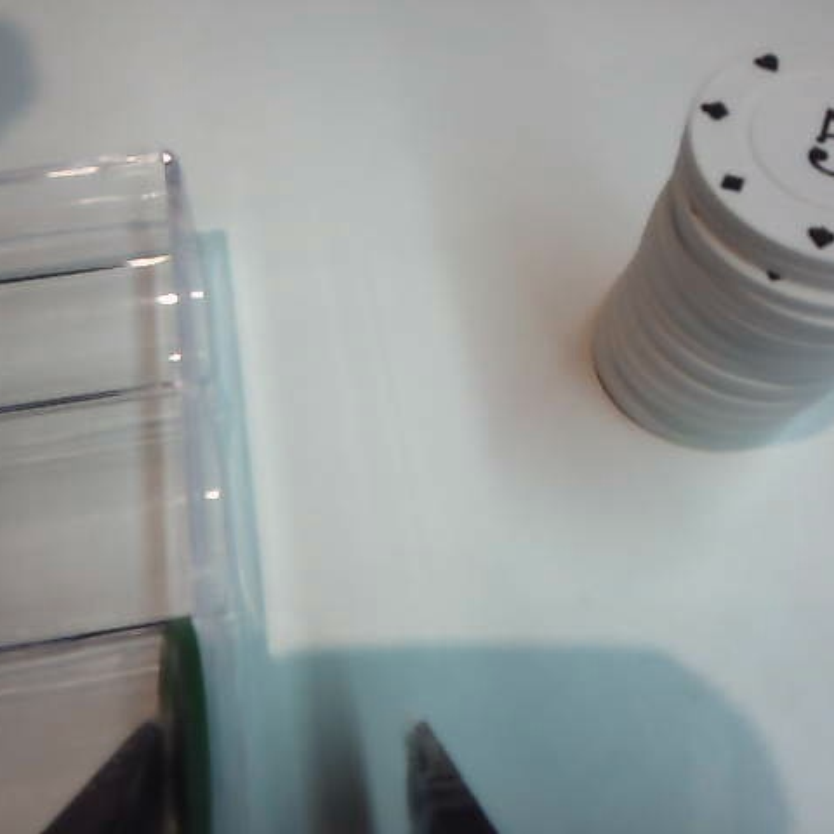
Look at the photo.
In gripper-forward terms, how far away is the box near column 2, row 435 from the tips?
6.0 cm

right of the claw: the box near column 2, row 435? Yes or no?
No

